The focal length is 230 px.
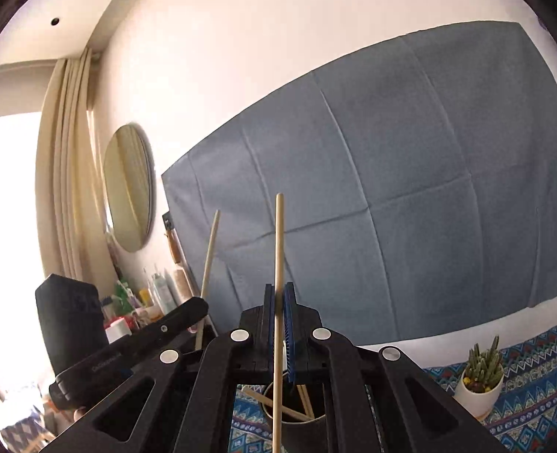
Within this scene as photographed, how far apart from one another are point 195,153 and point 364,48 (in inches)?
19.90

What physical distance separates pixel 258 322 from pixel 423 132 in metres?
0.406

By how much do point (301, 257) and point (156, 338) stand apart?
1.245 feet

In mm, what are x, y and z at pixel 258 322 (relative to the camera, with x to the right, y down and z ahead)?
(-8, 40, 90)

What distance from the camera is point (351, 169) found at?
0.400 m

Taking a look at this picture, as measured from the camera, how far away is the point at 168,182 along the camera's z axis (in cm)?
68.2

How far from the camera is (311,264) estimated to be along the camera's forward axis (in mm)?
476

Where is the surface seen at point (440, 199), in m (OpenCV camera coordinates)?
(0.285, -0.050, 0.324)

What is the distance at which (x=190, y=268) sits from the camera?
2.320 feet

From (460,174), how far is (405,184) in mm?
112

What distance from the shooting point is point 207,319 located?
718mm

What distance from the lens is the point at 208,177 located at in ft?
1.919

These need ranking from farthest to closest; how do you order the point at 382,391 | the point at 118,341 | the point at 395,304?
the point at 395,304
the point at 118,341
the point at 382,391

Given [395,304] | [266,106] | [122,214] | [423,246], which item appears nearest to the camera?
[423,246]

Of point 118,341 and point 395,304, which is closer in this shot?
point 118,341

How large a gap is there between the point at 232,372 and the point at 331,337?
0.037 m

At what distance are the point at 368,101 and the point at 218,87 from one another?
0.391m

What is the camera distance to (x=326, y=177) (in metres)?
0.428

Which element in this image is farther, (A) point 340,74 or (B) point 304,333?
(A) point 340,74

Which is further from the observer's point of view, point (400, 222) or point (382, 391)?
point (400, 222)

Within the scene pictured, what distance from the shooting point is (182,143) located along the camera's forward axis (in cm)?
61.6

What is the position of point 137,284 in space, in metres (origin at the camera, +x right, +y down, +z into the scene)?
(-0.668, 0.272, 0.907)

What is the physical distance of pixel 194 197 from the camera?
2.055 ft
